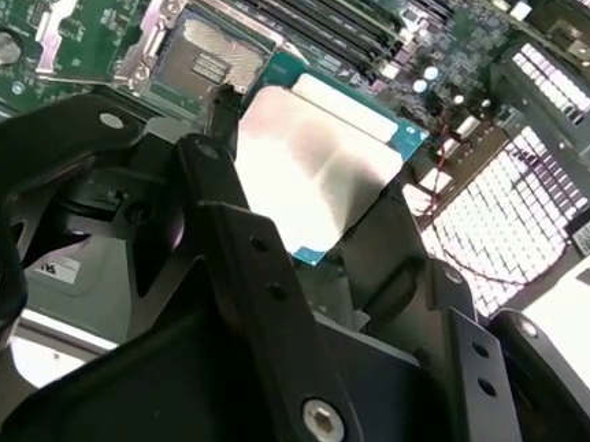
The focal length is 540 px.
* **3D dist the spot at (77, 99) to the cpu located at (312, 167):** 0.065 metres
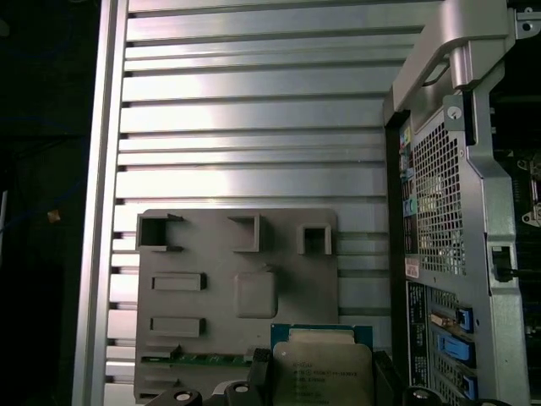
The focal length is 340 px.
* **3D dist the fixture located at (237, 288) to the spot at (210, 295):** 0.150 metres
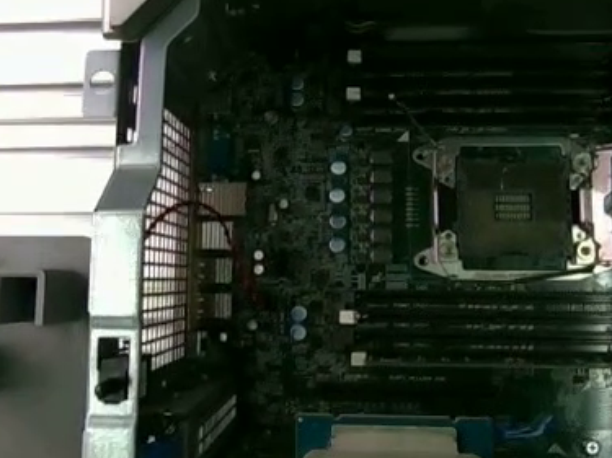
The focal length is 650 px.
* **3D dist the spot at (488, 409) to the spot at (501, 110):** 0.154 metres
